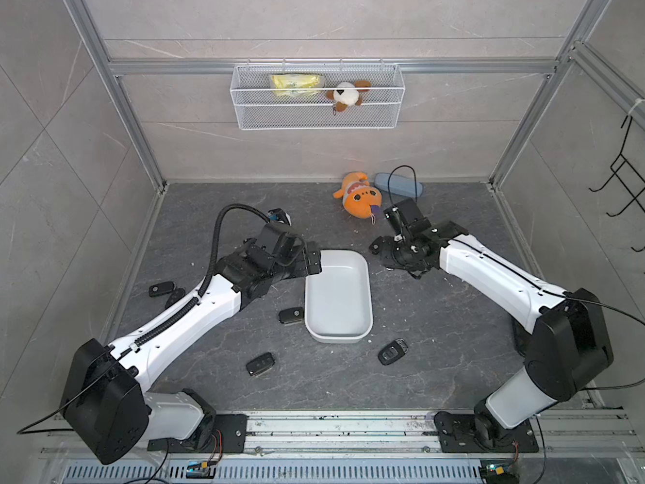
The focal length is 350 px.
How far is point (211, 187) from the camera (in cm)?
122.5
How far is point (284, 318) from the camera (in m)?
0.92
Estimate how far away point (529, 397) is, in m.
0.55
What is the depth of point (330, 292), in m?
0.96
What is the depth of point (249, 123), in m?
0.98
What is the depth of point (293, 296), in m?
0.96
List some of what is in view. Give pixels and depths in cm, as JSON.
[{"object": "brown white plush dog", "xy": [341, 100], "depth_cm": 87.4}, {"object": "black silver car key", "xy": [388, 354], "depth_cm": 84.5}]
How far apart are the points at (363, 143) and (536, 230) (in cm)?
60.1
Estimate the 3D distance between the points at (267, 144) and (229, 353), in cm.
64.4
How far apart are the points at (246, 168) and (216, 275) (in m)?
0.73
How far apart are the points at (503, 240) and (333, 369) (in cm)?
65.6
